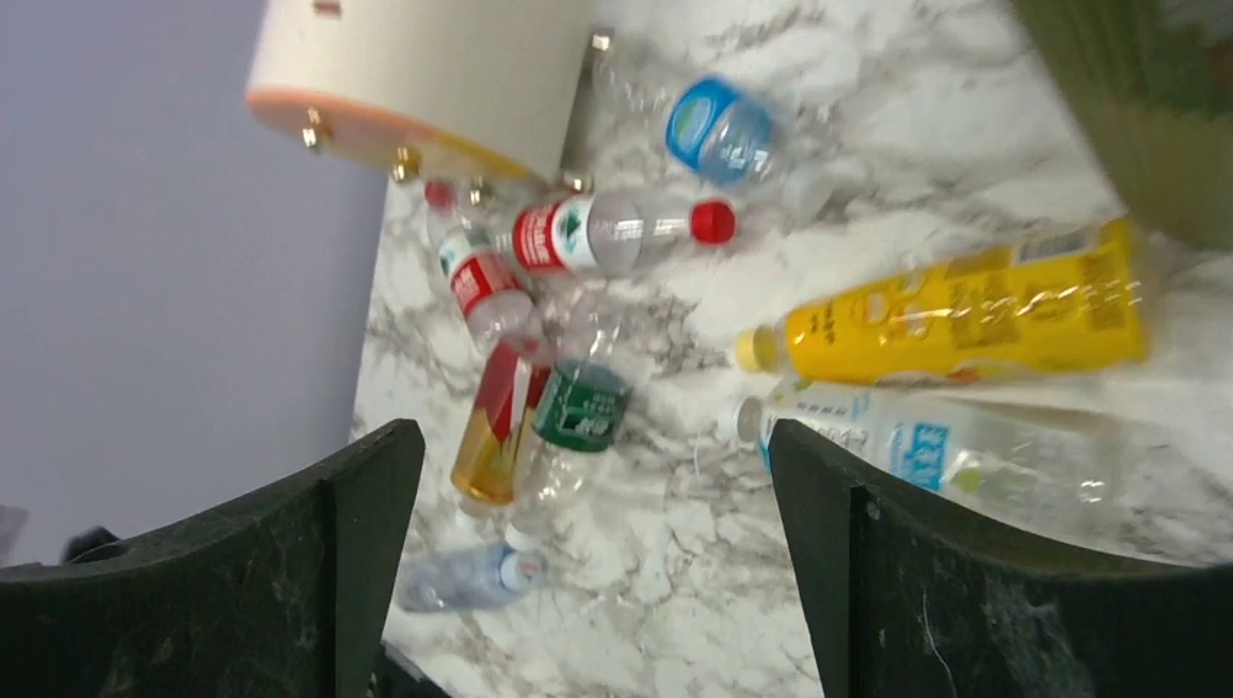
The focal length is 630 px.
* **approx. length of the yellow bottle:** 8.4 in
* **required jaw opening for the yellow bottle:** 2.4 in
